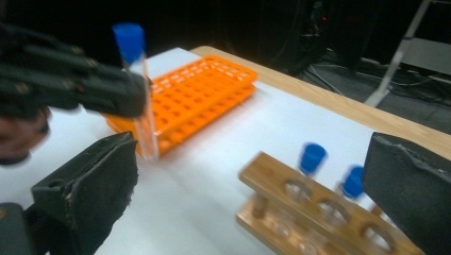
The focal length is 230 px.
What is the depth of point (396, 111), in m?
1.428
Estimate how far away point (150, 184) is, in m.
0.292
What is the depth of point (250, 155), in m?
0.327
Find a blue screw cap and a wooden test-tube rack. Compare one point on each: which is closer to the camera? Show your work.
Blue screw cap: at (129, 32), depth ≈ 14.2 cm
Wooden test-tube rack: at (265, 175), depth ≈ 19.5 cm
Compare the depths: 14.2 < 19.5
Answer: blue screw cap
